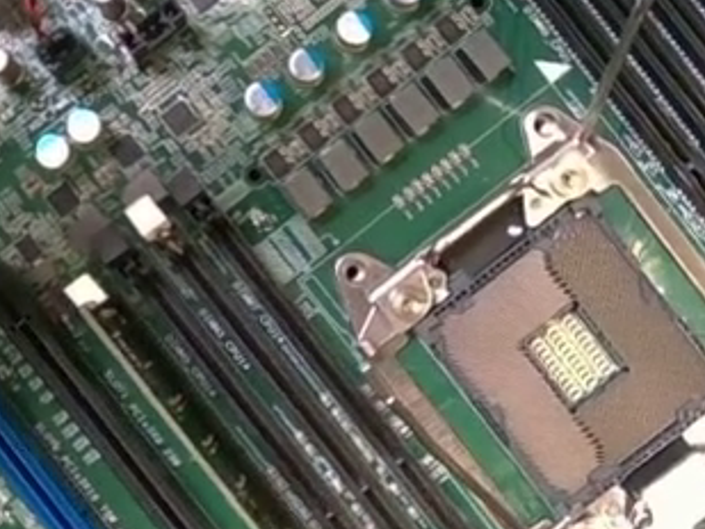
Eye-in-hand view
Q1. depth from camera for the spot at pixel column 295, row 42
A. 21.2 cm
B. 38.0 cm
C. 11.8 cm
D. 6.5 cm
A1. A. 21.2 cm

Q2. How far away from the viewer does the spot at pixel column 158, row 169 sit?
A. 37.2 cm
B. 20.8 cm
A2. B. 20.8 cm

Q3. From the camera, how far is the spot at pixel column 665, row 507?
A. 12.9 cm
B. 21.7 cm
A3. B. 21.7 cm

